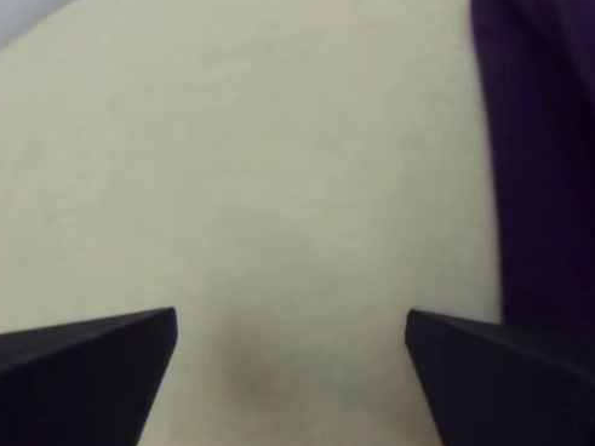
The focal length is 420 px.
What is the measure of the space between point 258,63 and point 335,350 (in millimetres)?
126

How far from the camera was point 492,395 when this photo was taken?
0.222ft

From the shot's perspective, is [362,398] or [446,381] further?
[362,398]

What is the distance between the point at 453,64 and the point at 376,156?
0.171ft

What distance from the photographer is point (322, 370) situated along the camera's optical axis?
12.6 centimetres

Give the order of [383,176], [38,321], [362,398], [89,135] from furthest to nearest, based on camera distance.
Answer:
[89,135] > [38,321] > [383,176] > [362,398]

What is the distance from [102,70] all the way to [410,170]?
0.184 meters

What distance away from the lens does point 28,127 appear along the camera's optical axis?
222 mm

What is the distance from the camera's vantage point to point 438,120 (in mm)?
143

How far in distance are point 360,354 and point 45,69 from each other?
272 millimetres

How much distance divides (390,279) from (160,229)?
91 mm

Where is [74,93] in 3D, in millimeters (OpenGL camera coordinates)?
(-133, 77, -216)

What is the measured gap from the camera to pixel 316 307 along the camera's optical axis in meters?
0.133

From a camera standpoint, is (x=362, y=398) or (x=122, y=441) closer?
(x=122, y=441)

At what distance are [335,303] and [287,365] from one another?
0.025 meters

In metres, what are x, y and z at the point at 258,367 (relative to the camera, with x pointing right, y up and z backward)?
(-0.013, -0.048, -0.132)

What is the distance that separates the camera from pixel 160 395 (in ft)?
0.450

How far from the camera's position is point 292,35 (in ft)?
0.584

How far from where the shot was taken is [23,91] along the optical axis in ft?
0.794

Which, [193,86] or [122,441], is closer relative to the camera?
[122,441]

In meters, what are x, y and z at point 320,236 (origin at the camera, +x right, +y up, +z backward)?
(0.008, -0.005, -0.141)

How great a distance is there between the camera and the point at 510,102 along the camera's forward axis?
0.134 m

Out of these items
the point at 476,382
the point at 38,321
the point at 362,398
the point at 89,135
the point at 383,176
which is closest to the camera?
the point at 476,382
